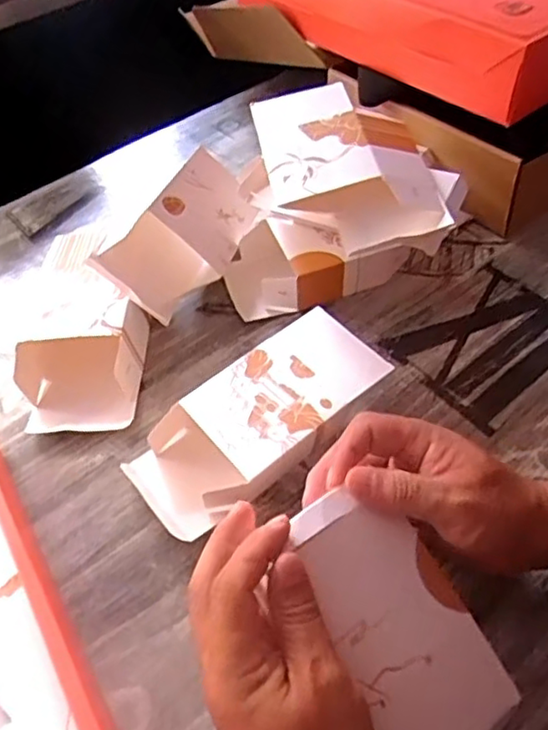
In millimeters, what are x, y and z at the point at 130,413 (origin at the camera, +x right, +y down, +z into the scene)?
(-114, 38, 523)

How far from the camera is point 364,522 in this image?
35.8 cm

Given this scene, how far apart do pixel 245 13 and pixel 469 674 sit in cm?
66.8

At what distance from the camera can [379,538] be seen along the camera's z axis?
35.9 centimetres

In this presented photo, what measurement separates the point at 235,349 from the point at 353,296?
0.394ft

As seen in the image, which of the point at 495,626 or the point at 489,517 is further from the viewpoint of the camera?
the point at 495,626

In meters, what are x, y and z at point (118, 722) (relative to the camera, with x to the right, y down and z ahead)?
(-0.090, 0.207, 0.393)

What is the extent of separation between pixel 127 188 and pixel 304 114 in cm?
24.8

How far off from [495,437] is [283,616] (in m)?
0.239

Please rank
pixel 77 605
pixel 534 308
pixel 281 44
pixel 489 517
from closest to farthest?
1. pixel 489 517
2. pixel 77 605
3. pixel 534 308
4. pixel 281 44

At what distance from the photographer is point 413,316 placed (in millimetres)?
558

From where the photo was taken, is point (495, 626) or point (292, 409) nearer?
point (495, 626)

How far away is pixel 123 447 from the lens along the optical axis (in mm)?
510

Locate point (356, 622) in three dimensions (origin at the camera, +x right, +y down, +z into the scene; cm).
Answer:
(4.3, 13.2, 34.1)

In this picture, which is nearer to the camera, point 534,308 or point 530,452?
point 530,452

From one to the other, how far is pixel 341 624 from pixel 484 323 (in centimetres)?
30.3

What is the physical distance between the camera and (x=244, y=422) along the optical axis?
0.452 meters

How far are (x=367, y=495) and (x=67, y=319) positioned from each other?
11.67 inches

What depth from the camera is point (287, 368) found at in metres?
0.474

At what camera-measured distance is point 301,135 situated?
1.737 ft

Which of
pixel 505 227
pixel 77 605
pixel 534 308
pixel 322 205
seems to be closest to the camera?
pixel 77 605

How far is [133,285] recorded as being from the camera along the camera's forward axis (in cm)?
52.6

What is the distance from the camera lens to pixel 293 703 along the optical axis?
0.965 ft
